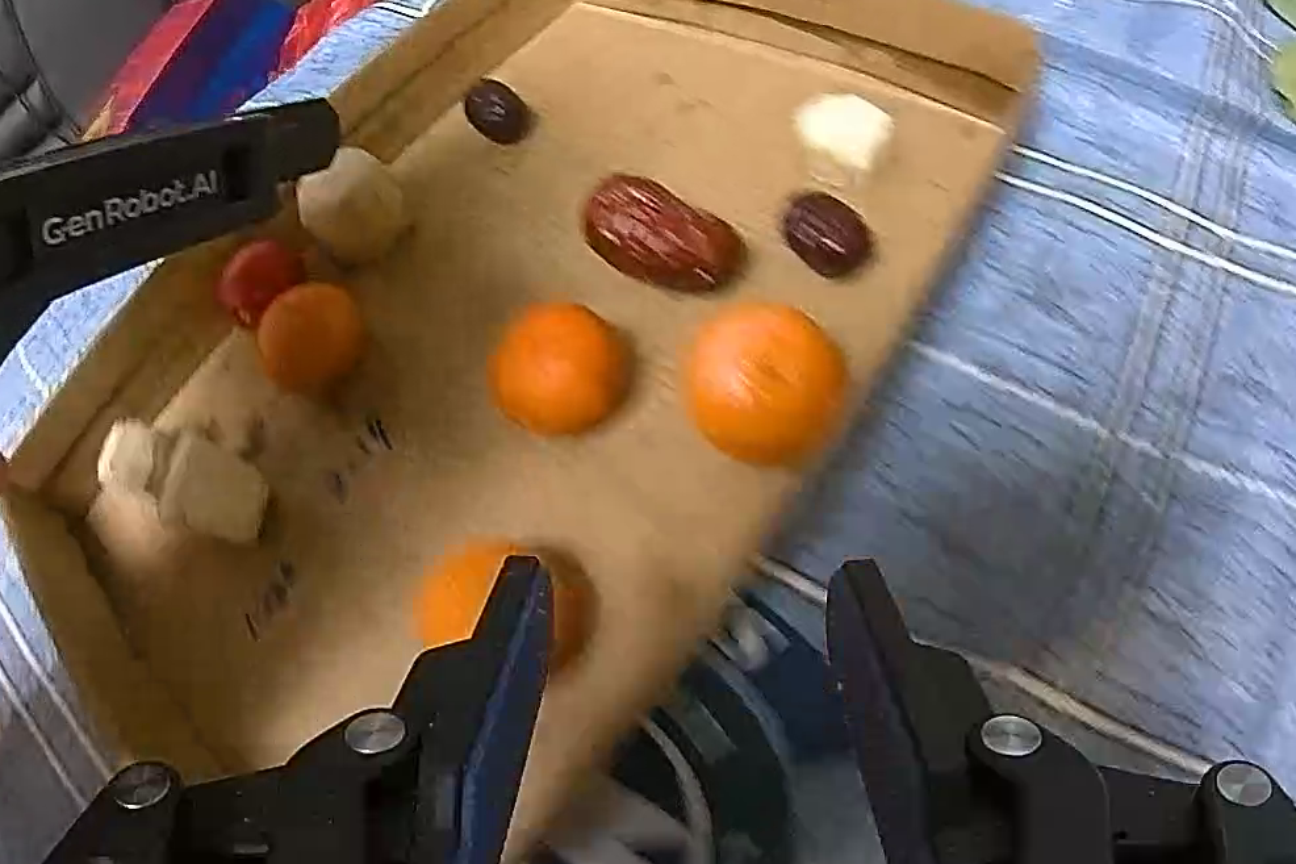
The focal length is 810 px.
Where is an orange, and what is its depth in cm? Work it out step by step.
Position in the image: (765, 378)
Opposite edges: (756, 463), (772, 306)
Apparent size = √((772 − 756)² + (463 − 306)²) = 158 px
Actual size ≈ 3.5 cm
Depth = focal length × actual size ÷ apparent size = 810 × 3.5 ÷ 158 = 17.9 cm
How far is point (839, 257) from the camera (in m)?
0.210
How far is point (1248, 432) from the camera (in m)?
0.173
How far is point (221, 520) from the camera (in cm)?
19.0
